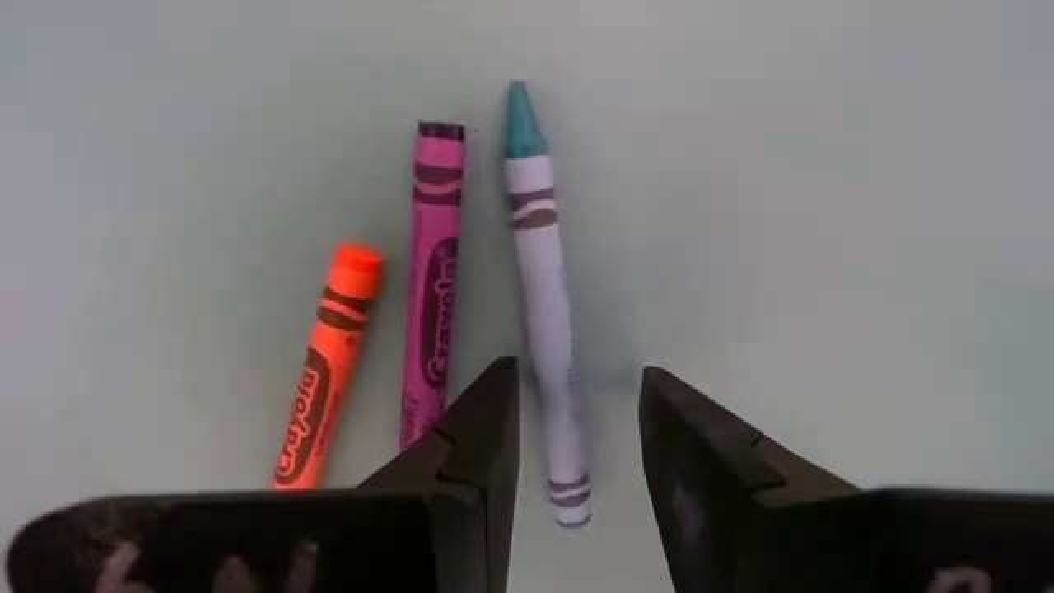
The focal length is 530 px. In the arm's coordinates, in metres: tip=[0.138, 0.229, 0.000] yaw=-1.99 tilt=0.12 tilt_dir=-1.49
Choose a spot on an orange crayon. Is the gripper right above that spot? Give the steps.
Orange crayon: at (353, 280)
Where the gripper would land: (583, 389)
Error right in the picture ≈ -0.042 m
Error up in the picture ≈ 0.026 m
Picture right, in the arm's axes = (cos(yaw), sin(yaw)) = (cos(-1.99), sin(-1.99)) = (-0.407, -0.913)
Picture up, in the arm's axes = (-sin(yaw), cos(yaw)) = (0.913, -0.407)
Move = error right * picture right + error up * picture up = -0.042 * (-0.407, -0.913) + 0.026 * (0.913, -0.407) = (0.041, 0.028) m
Target = tip + move = (0.138, 0.229) + (0.041, 0.028) = (0.179, 0.257) m
Length of the move = sqrt(0.041^2 + 0.028^2) = 0.050 m
Lined up (within 0.02 m)? 0.050 >= 0.02, so no
